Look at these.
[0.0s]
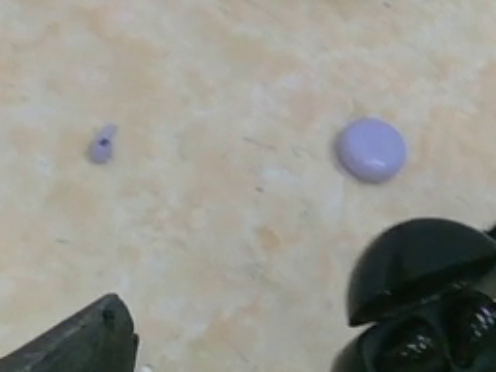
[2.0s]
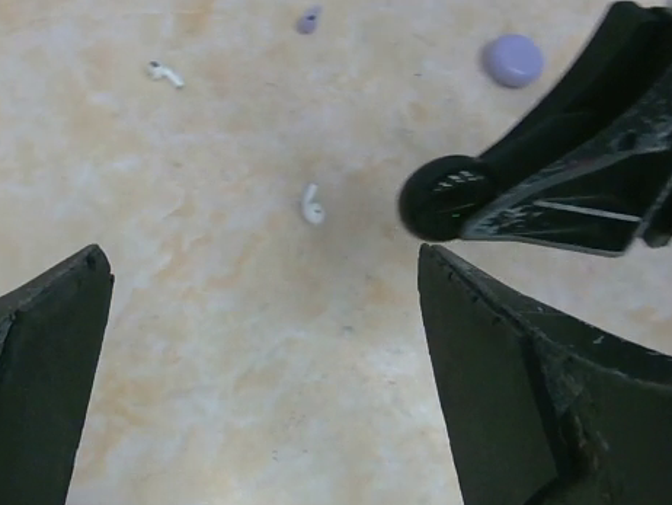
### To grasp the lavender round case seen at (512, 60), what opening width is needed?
About 5.2 cm across.

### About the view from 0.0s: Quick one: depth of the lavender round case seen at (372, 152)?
Around 53.5 cm.

